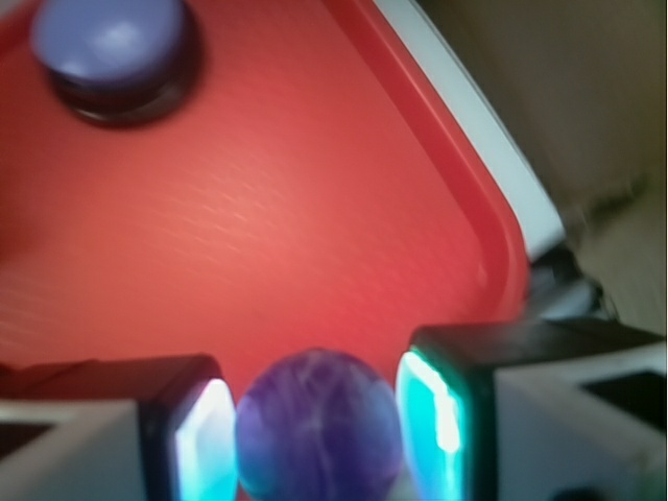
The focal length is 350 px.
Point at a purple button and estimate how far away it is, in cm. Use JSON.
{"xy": [114, 47], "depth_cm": 15.6}
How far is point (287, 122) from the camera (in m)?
0.19
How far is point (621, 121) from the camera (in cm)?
16.3
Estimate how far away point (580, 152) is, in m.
0.19
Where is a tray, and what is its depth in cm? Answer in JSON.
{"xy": [312, 239], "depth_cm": 18.7}
